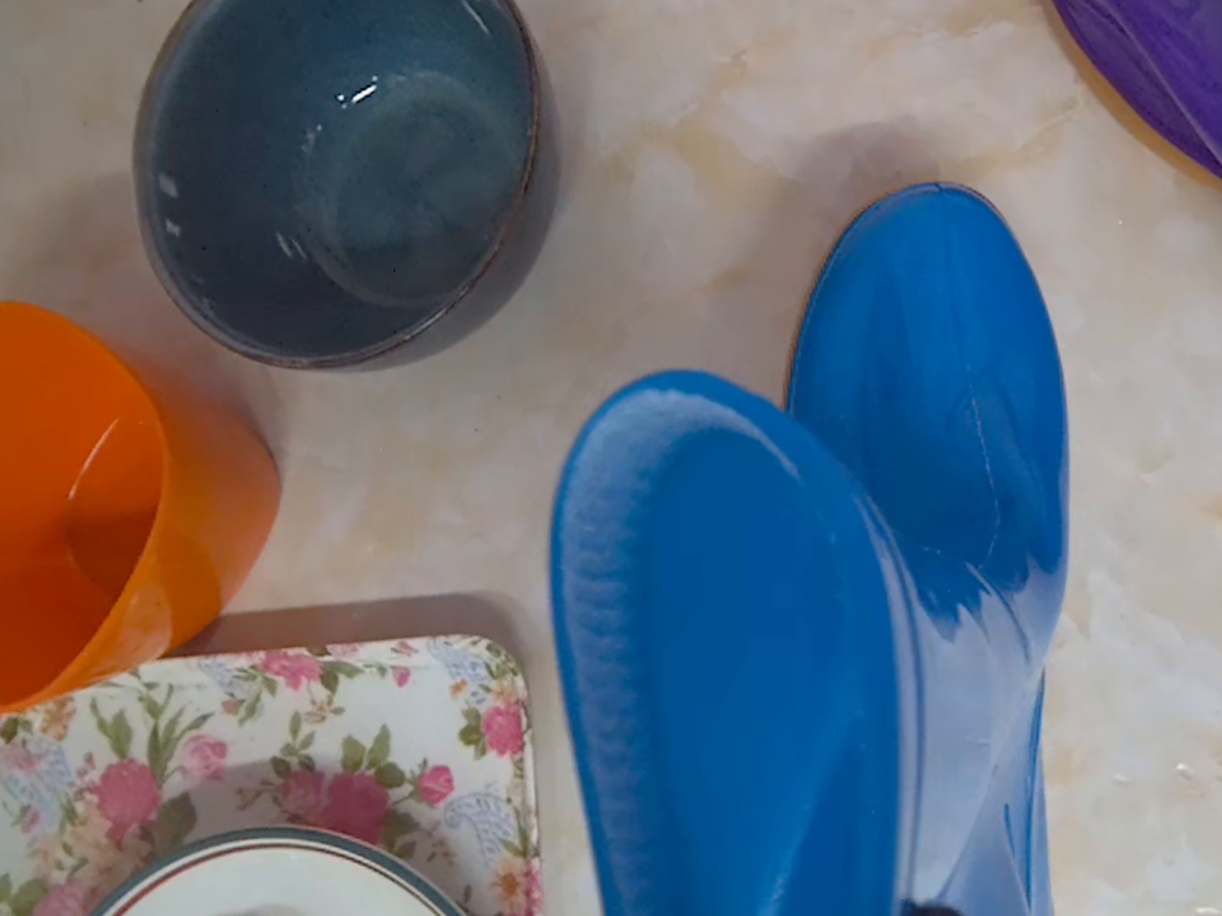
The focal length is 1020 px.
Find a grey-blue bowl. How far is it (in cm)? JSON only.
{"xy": [339, 137], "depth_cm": 37.5}
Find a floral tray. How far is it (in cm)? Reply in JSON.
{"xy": [370, 742], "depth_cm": 36.3}
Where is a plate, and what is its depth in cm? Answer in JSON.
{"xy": [299, 900], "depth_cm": 34.8}
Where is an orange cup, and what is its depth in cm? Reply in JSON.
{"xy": [56, 497], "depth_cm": 38.6}
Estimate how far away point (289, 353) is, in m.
0.322
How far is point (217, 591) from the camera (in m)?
0.362
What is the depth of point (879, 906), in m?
0.087
